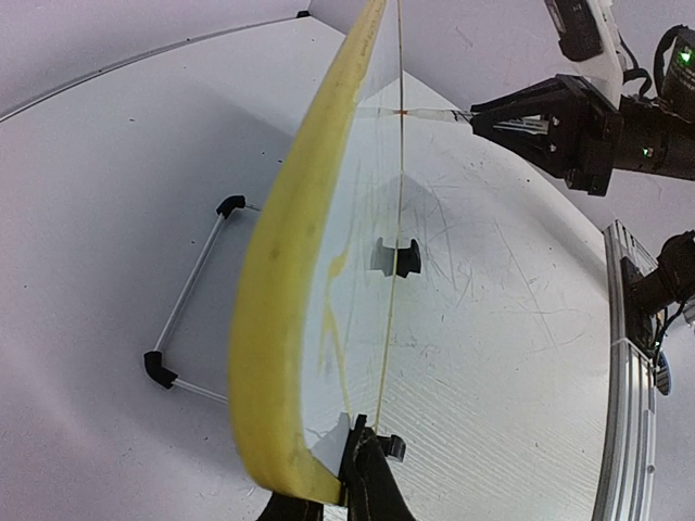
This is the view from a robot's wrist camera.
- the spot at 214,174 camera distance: 31.1 centimeters
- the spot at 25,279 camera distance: 19.5 centimeters
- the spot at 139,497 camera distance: 15.8 centimeters
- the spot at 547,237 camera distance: 46.9 centimeters
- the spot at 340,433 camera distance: 8.5 centimeters
